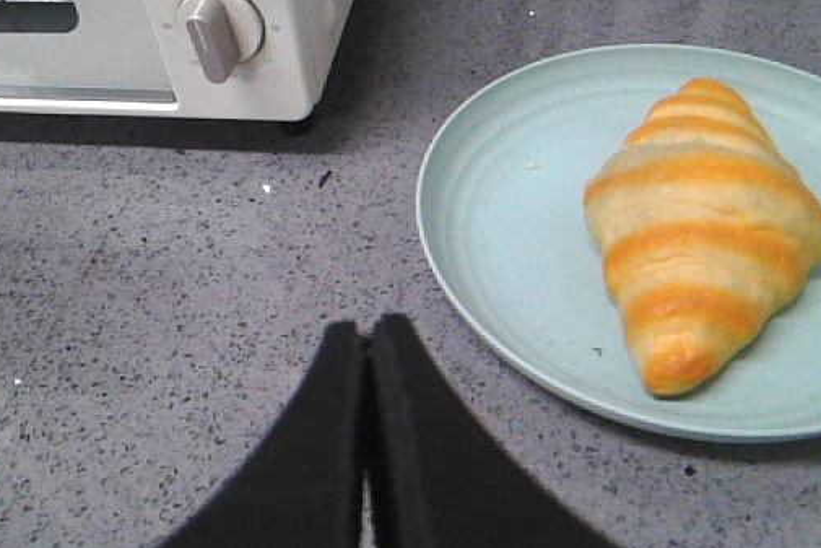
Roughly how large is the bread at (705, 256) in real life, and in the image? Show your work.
Actual size ≈ 8.4 cm
Opposite edges: (622, 143), (759, 330)
Apparent size = √((759 - 622)² + (330 - 143)²) = 232 px
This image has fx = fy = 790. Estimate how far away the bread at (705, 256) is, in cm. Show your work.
Depth = focal length · actual size / apparent size = 790 · 8.4 / 232 = 28.6 cm
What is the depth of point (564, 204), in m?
0.34
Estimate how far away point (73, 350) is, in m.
0.31
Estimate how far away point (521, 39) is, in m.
0.44
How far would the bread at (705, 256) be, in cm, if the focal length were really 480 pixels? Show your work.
Depth = focal length · actual size / apparent size = 480 · 8.4 / 232 = 17.4 cm
